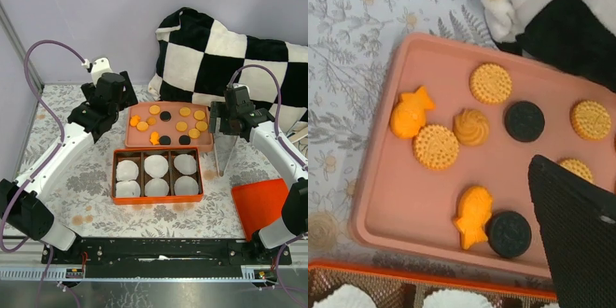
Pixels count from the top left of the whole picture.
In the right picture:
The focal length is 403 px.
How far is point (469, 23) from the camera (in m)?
0.501
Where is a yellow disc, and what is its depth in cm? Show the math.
Location: (437, 145)
Edges: (420, 131), (452, 163)
Size in the image = sqrt((452 - 420)**2 + (163 - 131)**2) = 45 px
Actual size ~ 4.7 cm
Depth = focal length * actual size / size in the image = 403 * 4.7 / 45 = 42.1 cm
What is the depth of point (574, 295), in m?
0.107
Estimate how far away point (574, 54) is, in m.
0.419
